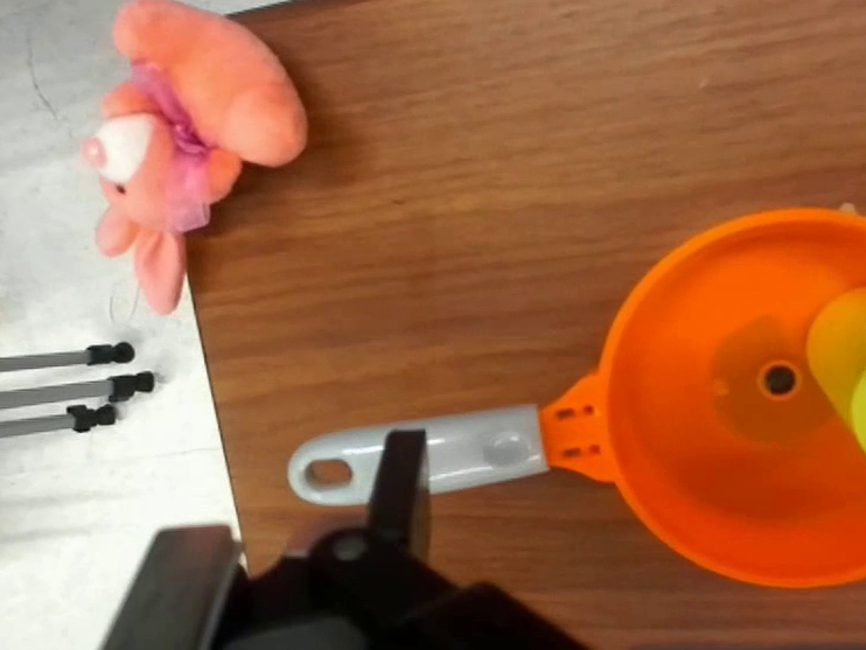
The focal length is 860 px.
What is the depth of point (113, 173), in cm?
22.9
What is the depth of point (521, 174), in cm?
23.8
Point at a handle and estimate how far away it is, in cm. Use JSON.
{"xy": [487, 449], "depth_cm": 22.5}
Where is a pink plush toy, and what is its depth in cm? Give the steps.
Location: (201, 113)
Opposite edges: (107, 209), (249, 32)
Size in pixels = √((249 − 107)² + (209 − 32)²) = 227 px
Physical size ≈ 6.4 cm
Depth = focal length × physical size / size in pixels = 860 × 6.4 / 227 = 24.2 cm
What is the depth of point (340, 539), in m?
0.12
